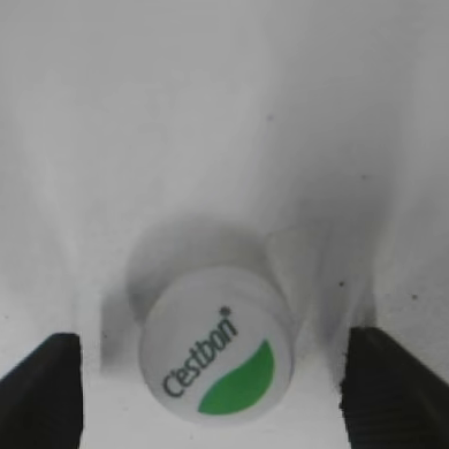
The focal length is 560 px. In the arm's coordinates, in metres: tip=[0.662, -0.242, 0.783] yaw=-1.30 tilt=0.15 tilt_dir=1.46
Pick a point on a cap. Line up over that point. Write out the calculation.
Cap: pixel (214, 356)
Spot straight below the gripper: (215, 373)
Error right in the image ≈ 0.001 m
Error up in the image ≈ 0.010 m
Image right, in the arm's axes = (cos(yaw), sin(yaw)) = (cos(-1.30), sin(-1.30)) = (0.267, -0.964)
Image up, in the arm's axes = (-sin(yaw), cos(yaw)) = (0.964, 0.267)
Move = error right × image right + error up × image up = 0.001 × (0.267, -0.964) + 0.010 × (0.964, 0.267) = (0.010, 0.002) m
New position = tip + move = (0.662, -0.242) + (0.010, 0.002) = (0.672, -0.240) m
Length of the move = √(0.010² + 0.002²) = 0.010 m
Lined up to begin with (within 0.02 m)? 0.010 < 0.02, so yes
